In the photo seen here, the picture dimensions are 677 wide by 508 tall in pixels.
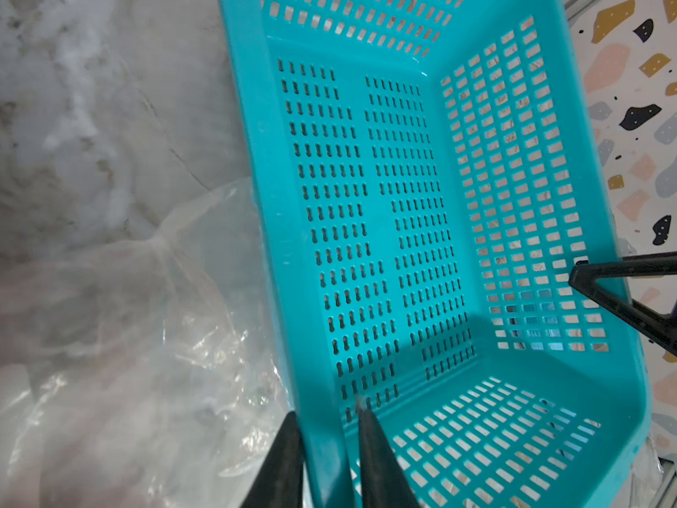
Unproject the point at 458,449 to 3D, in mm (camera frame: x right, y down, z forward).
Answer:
(74, 113, 172)

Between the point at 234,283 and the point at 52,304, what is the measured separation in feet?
0.280

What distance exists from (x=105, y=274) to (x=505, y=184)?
0.954 feet

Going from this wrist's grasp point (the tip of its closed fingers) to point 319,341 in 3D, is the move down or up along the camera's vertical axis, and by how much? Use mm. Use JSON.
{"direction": "up", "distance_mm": 27}

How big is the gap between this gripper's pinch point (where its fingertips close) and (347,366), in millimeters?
93

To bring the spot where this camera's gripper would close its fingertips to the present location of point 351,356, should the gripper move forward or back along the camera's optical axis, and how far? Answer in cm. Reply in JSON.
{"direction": "forward", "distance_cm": 9.4}

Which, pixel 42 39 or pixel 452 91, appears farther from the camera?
pixel 452 91

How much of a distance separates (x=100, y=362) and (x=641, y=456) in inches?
26.48

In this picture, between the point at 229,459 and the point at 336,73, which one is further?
the point at 336,73

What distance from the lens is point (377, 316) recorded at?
20.4 cm

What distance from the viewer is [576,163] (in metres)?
0.213

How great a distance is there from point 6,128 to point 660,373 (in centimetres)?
79.0

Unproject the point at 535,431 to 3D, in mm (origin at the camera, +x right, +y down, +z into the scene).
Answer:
(128, 108, 184)

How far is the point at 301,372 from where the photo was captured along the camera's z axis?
86mm

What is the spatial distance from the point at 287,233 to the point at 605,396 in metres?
0.257

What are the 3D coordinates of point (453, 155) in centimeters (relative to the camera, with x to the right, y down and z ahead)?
(10.9, -8.7, 27.5)

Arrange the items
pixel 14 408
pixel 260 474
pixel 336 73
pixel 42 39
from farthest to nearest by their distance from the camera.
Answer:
pixel 336 73
pixel 42 39
pixel 14 408
pixel 260 474

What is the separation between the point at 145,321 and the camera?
153mm

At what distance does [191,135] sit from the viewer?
7.04 inches

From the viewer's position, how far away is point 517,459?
0.541 feet

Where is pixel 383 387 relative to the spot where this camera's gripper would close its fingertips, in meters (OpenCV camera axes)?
(0.033, 0.035, 0.105)

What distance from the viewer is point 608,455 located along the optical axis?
0.537 ft

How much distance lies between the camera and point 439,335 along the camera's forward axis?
236 mm

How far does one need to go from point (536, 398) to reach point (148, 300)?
268 millimetres

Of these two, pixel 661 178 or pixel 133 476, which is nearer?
pixel 133 476

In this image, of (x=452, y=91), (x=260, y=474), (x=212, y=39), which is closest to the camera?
(x=260, y=474)

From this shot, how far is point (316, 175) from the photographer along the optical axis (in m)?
0.195
